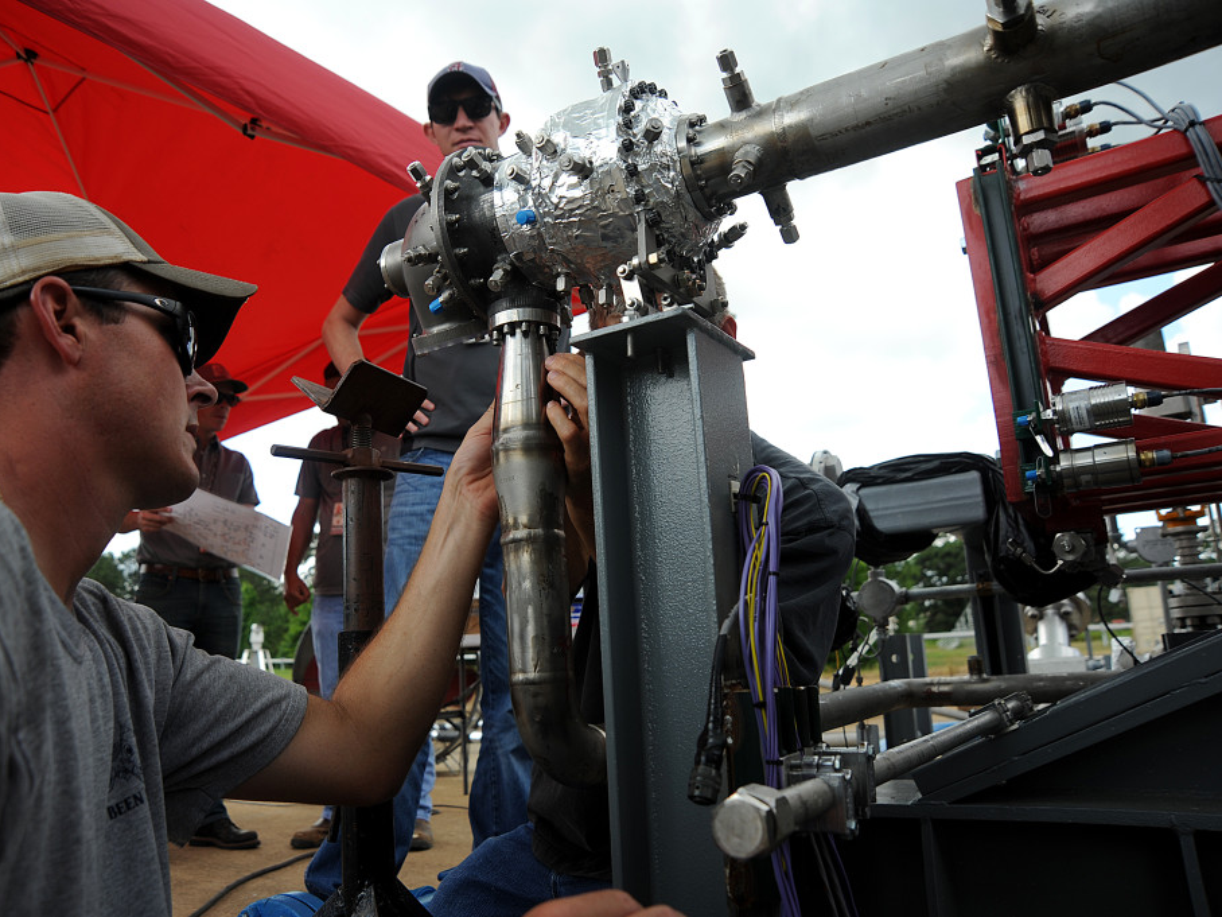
**Question:** If I'm looking through this camera, how far away is the aluminum foil wrapping at 596,190?
**Answer:** ~4 feet

**Question:** If I'm looking through this camera, how far away is the man wearing navy cap at 419,496?
**Answer:** ~7 feet

**Question:** If I'm looking through this camera, how far away is the metal jack stand at 365,603?
**Answer:** ~5 feet

**Question:** If I'm looking through this camera, how far away is the exhaust pipe at 536,550?
**Answer:** ~4 feet

**Question:** If I'm looking through this camera, how far away is the blue jeans at 497,706?
**Answer:** ~7 feet

**Question:** If I'm looking through this camera, how far away is pixel 133,442?
**Answer:** ~4 feet

**Question:** i need the depth for pixel 1154,718
**Answer:** ~5 feet

**Question:** How far away from the viewer does pixel 608,199 sit?
**Answer:** ~4 feet

